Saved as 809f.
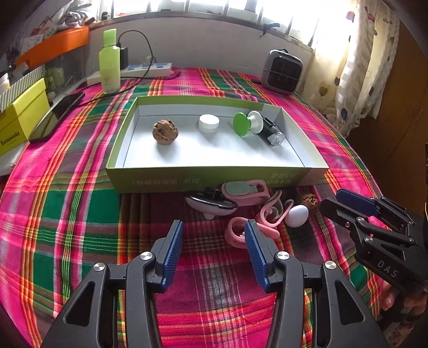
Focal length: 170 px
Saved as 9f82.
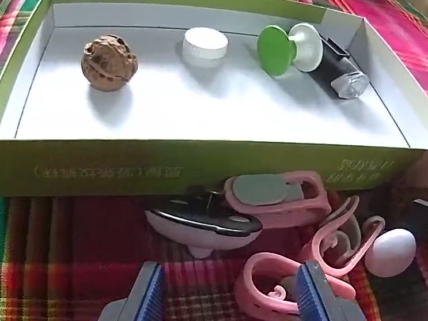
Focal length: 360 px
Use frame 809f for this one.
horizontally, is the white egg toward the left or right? right
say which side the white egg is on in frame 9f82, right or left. right
